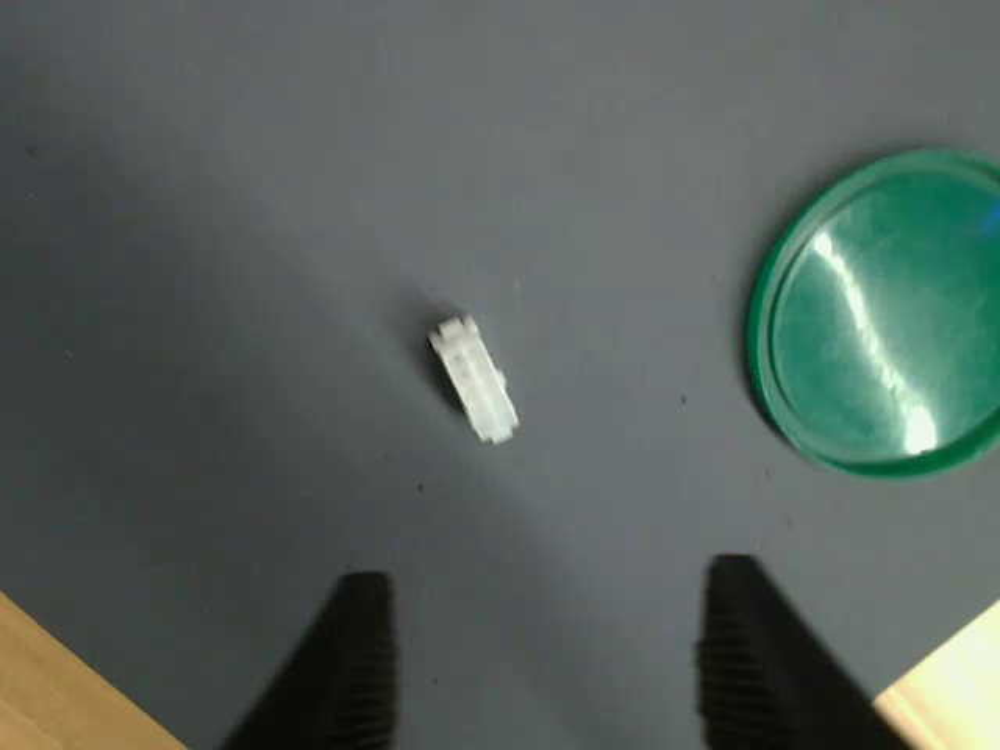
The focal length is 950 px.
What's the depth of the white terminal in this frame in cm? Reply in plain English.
The camera is 22.1cm from the white terminal.

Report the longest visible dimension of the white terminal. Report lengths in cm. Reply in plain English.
Maybe 3.3cm.

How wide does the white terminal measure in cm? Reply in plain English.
My estimate is 1.1cm.

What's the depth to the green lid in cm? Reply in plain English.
I'd say 25.0cm.

